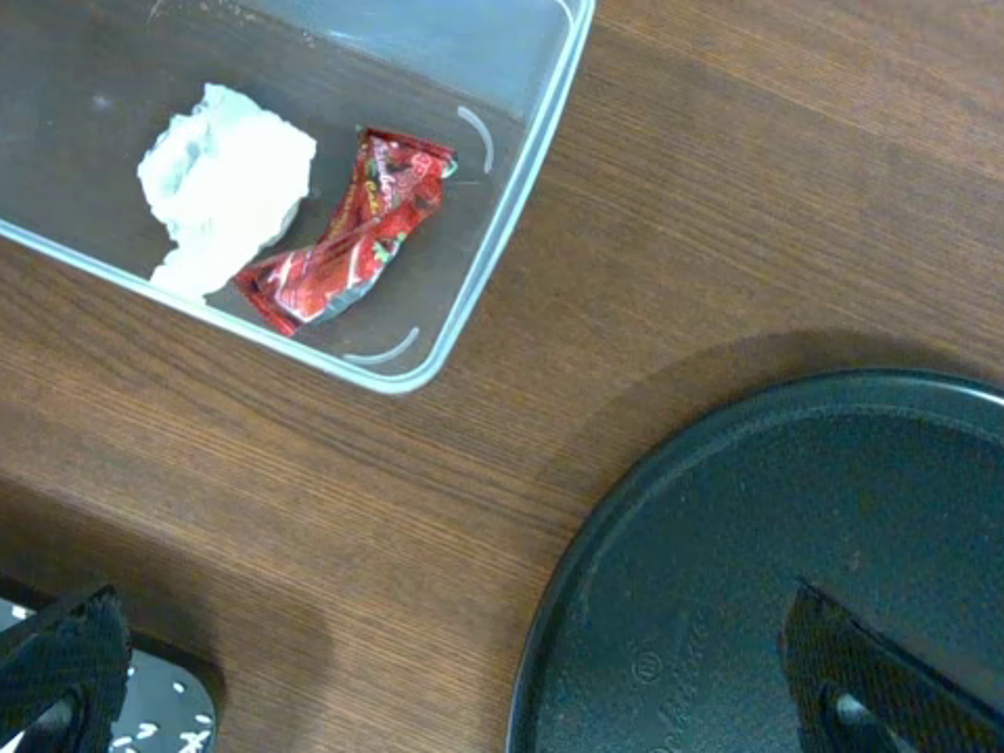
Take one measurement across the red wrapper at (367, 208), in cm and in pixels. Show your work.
Real size ≈ 11.1 cm
Edge pixels: (268, 322), (425, 143)
Size in the image = √((425 - 268)² + (322 - 143)²) = 238 px
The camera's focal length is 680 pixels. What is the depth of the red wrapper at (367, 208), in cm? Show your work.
Depth = focal length · real size / size in the image = 680 · 11.1 / 238 = 31.7 cm
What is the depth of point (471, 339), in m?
0.333
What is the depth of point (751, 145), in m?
0.360
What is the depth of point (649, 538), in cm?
31.4
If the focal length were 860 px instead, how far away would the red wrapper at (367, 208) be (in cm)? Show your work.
Depth = focal length · real size / size in the image = 860 · 11.1 / 238 = 40.1 cm
